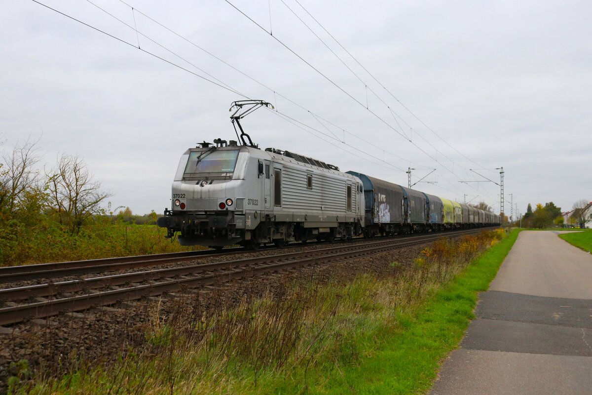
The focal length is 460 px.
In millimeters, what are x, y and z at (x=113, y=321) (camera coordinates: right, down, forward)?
(-2183, 1482, 5461)

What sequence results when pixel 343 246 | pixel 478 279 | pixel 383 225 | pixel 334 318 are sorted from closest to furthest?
pixel 334 318
pixel 478 279
pixel 343 246
pixel 383 225

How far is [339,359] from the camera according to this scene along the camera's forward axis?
198 inches

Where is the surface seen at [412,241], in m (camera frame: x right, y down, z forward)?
(6.34, 2.41, 24.94)

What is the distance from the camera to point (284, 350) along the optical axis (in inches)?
190

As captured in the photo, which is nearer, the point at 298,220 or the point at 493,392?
the point at 493,392

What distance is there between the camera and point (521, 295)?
391 inches

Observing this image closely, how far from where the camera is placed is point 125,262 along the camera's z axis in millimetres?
11094

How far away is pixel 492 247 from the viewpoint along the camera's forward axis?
24.4m

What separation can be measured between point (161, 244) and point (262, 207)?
4401 mm

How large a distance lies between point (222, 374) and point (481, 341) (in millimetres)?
3831

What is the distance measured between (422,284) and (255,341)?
582 cm

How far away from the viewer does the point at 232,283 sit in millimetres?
8781

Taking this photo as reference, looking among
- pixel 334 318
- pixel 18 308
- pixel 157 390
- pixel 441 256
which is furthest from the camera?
pixel 441 256

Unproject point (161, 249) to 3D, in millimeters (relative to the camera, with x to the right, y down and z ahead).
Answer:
(-4912, 1884, 16703)

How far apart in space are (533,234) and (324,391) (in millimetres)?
55851

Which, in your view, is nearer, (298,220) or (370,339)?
(370,339)

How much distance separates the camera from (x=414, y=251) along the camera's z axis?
1872 centimetres

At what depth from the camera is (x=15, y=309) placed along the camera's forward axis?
215 inches

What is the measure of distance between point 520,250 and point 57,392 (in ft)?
80.2

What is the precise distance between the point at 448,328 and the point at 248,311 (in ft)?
9.90

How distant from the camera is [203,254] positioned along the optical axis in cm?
1477

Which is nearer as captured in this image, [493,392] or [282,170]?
[493,392]
